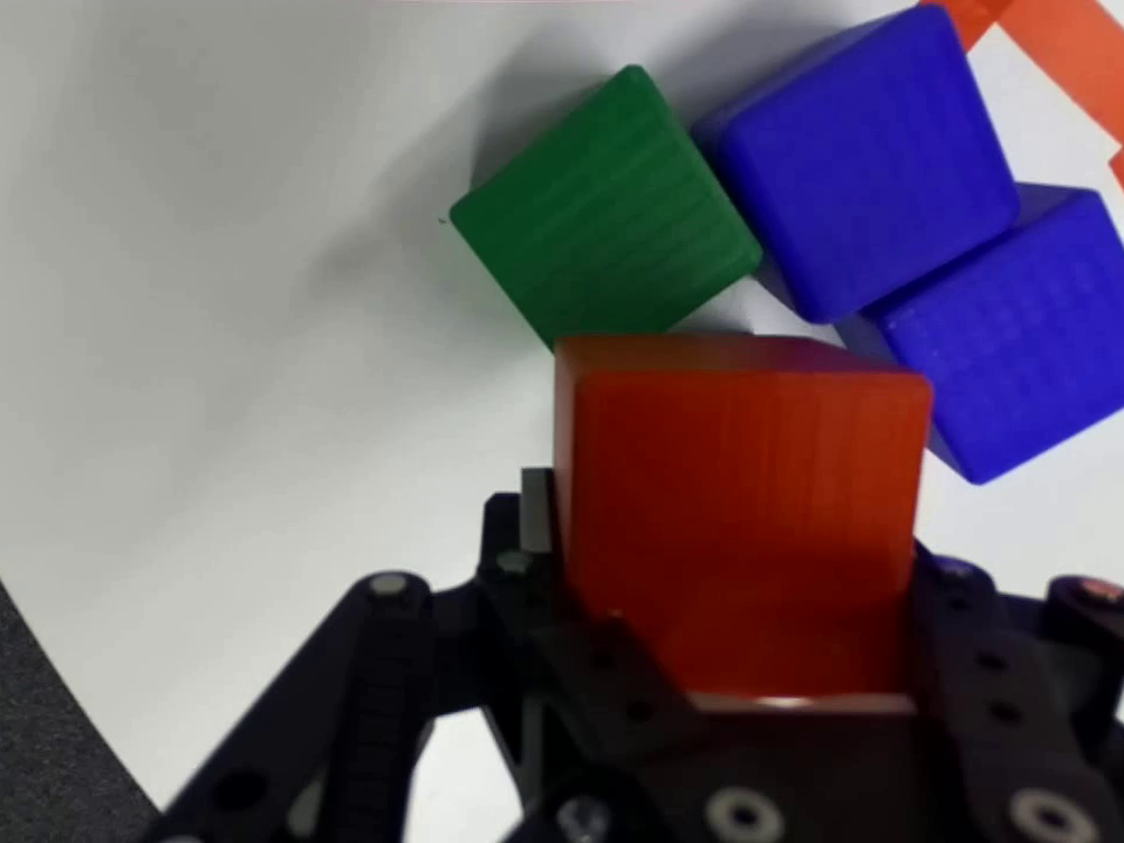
Query: In a mirror-image copy of the picture, is the green block at 603,230 farther right than the blue block at 857,159?
Result: Yes.
Query: Would a robot that believes the blue block at 857,159 is further right than the green block at 603,230 in this view be mistaken?
Result: No.
Query: Would the NumPy slice img[:, img.shape[1] // 2:] include the red block at 738,449?
Result: Yes.
Query: If this image loads line by line from the bottom up, which of the blue block at 857,159 or the red block at 738,449 appears on screen first?
Result: The red block.
Query: If depth keying removed only the more distant of the green block at 603,230 and the red block at 738,449, would the red block at 738,449 disappear from the picture?
Result: No.
